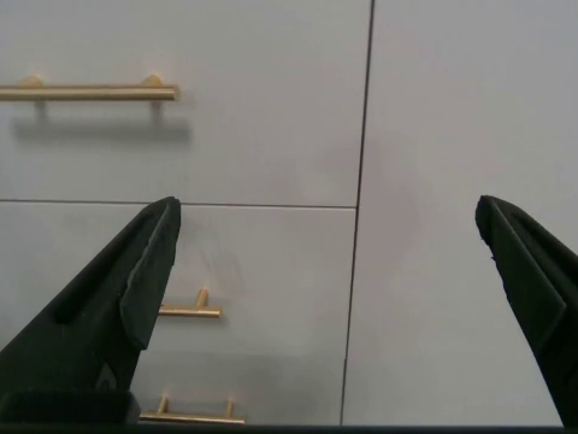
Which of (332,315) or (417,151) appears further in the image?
(332,315)

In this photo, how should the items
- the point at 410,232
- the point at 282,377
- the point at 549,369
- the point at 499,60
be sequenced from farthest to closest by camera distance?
the point at 282,377 → the point at 410,232 → the point at 499,60 → the point at 549,369

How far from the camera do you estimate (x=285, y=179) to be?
1.101 ft

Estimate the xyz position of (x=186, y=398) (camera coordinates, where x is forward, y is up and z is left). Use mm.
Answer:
(588, -270, 153)

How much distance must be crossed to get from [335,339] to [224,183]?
9.85 inches

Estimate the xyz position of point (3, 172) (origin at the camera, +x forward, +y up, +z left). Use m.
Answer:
(0.343, 0.038, 0.245)

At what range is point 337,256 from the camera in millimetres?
390

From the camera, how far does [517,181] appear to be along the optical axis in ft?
1.066

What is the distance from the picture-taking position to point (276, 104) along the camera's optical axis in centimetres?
29.3

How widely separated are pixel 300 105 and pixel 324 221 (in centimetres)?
11.4

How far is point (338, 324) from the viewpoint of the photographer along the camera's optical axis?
45.8cm

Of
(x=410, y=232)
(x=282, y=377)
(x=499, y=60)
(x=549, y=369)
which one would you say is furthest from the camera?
(x=282, y=377)

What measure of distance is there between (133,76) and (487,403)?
0.617 metres

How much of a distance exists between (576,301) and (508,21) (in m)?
0.233

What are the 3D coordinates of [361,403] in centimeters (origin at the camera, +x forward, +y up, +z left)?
(57.4, -27.5, -10.8)

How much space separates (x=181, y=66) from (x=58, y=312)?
9.28 inches

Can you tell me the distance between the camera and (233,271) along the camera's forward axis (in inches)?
16.09

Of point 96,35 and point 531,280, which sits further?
point 96,35

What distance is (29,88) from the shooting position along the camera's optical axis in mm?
261

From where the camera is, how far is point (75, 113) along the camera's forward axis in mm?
305

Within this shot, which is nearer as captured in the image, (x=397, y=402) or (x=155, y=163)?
(x=155, y=163)

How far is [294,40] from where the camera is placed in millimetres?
263

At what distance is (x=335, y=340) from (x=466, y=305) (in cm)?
15.8
